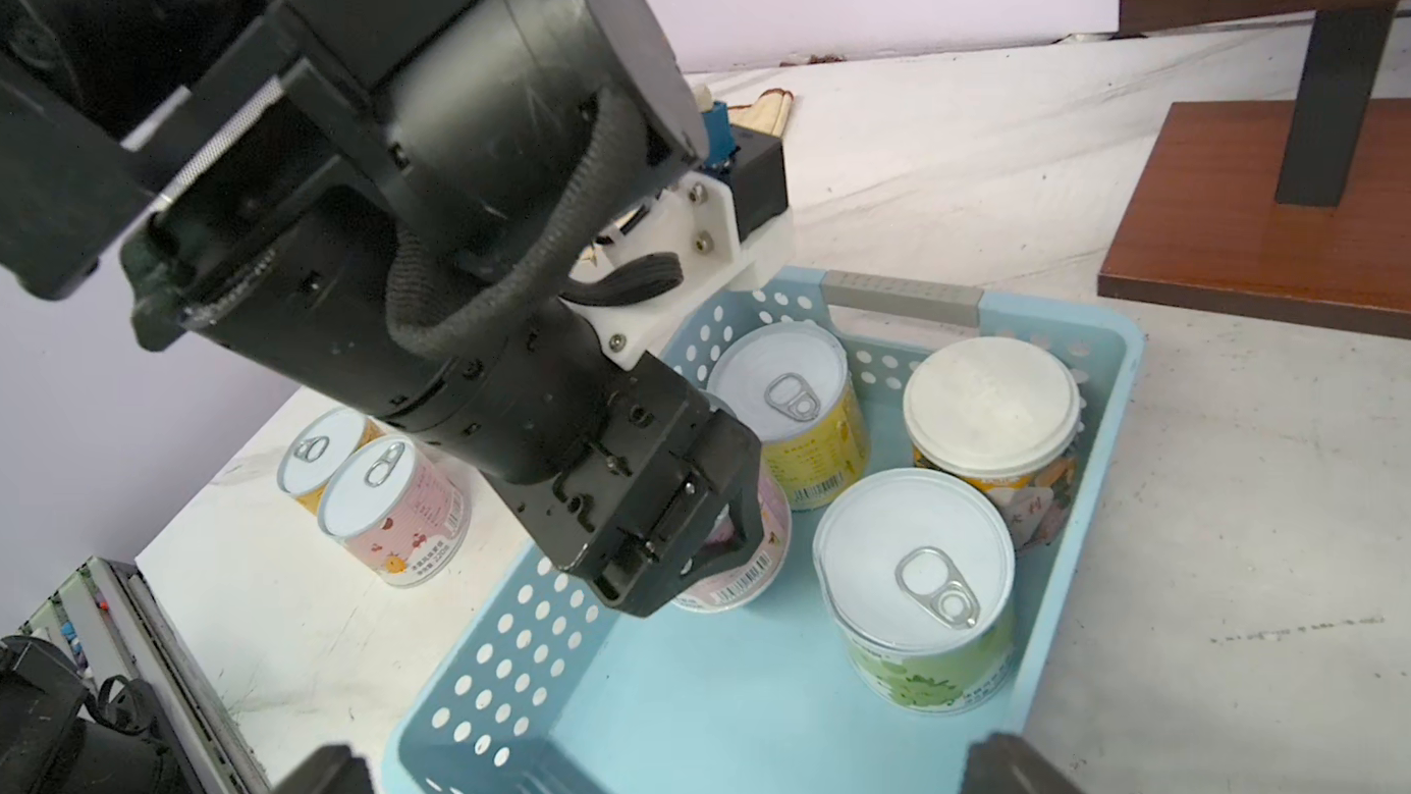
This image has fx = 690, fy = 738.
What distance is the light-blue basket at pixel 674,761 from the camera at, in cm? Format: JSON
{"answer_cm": 31.8}
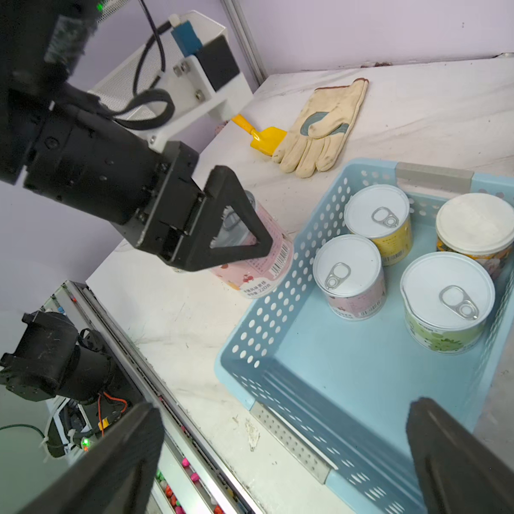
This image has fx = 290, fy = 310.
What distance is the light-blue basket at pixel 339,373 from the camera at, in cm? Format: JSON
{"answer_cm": 32.0}
